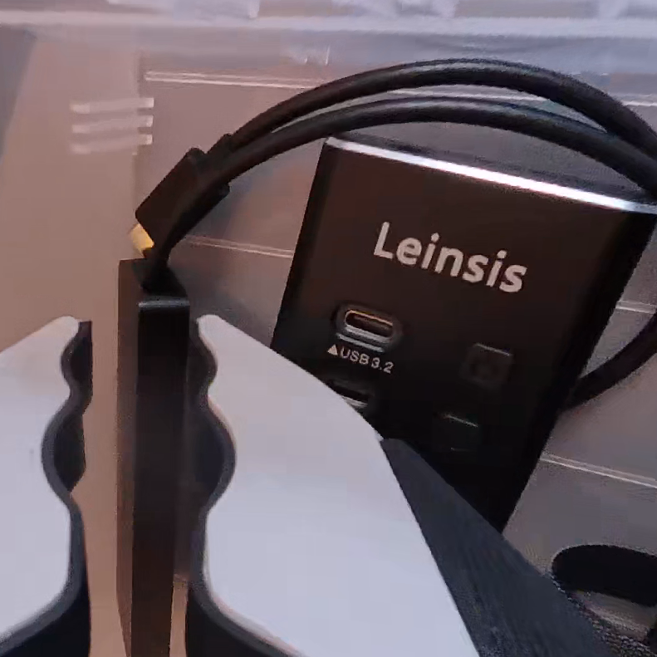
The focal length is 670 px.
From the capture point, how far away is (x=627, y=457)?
0.151 m

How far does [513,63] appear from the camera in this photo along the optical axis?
0.122 metres

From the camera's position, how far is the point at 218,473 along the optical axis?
0.095 m

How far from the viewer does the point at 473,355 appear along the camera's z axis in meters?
0.119

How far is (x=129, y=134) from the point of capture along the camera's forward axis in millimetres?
152

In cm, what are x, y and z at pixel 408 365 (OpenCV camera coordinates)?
(1.1, 0.7, 12.2)

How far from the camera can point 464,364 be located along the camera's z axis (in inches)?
4.70

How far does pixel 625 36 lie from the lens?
12.4 centimetres

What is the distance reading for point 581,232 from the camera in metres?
0.111

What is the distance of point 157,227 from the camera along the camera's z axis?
0.137 m
